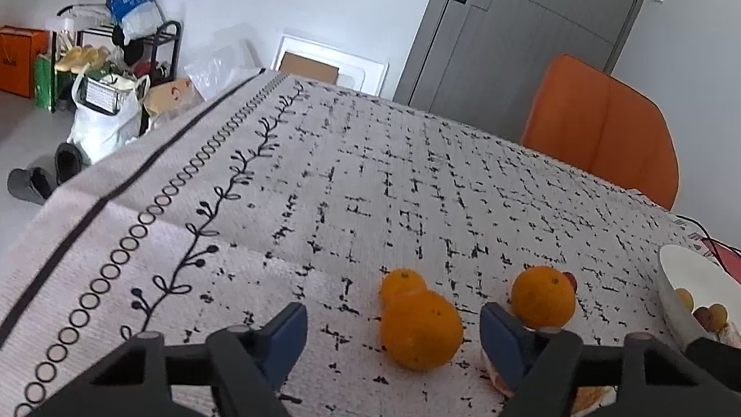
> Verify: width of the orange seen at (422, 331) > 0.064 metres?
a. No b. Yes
a. No
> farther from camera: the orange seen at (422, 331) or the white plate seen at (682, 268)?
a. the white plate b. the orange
a. the white plate
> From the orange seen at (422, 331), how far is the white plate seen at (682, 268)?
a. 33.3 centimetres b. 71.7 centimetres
a. 33.3 centimetres
